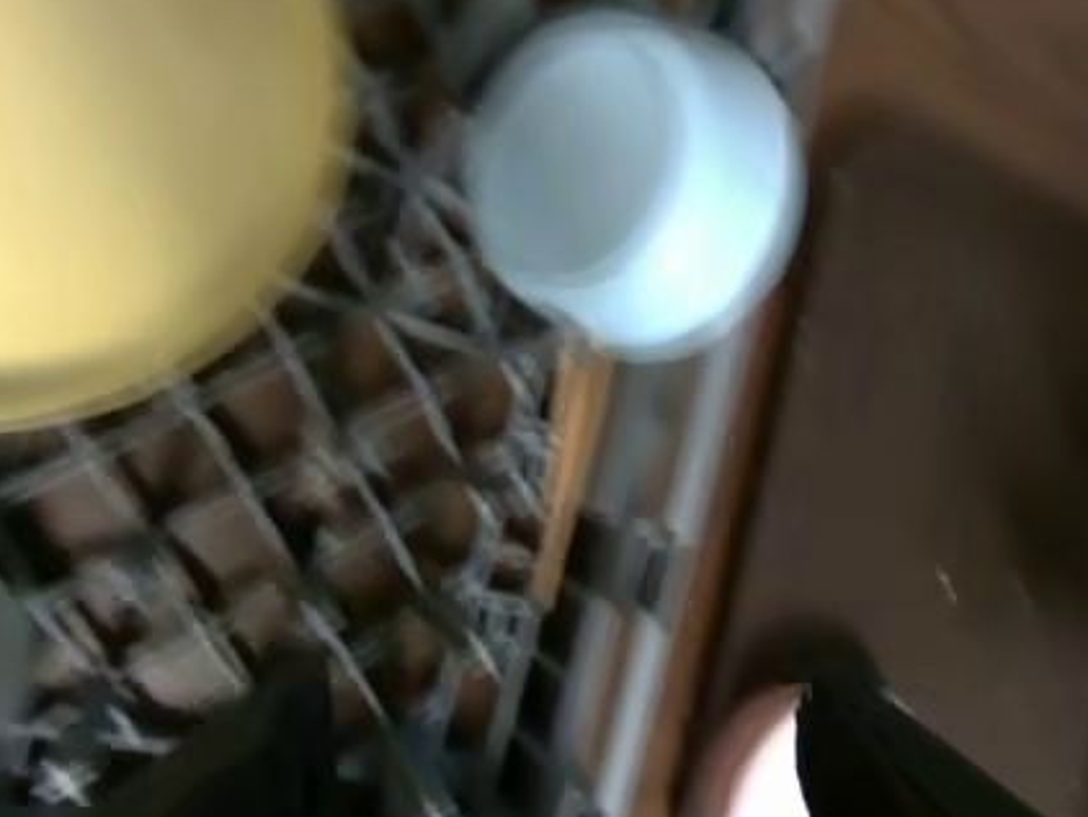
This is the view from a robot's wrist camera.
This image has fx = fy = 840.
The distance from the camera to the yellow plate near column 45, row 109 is 21.6 centimeters.
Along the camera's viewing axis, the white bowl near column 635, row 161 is 26.2 centimeters out.
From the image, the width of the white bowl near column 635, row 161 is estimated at 12.0 centimeters.
